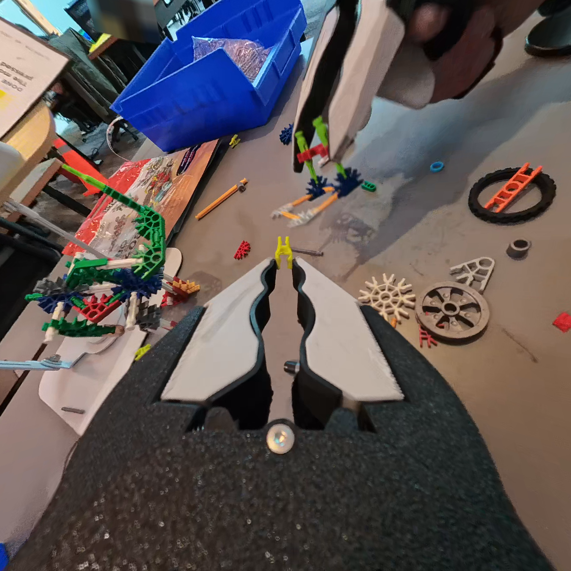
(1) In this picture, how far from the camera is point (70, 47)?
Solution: 255 cm.
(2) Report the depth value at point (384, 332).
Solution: 8 cm.
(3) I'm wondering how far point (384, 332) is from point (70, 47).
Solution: 425 cm.
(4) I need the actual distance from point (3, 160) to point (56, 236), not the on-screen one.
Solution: 373 cm.
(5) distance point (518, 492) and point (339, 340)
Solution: 13 cm.
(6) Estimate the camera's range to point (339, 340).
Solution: 8 cm.
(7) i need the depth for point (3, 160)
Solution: 19 cm.
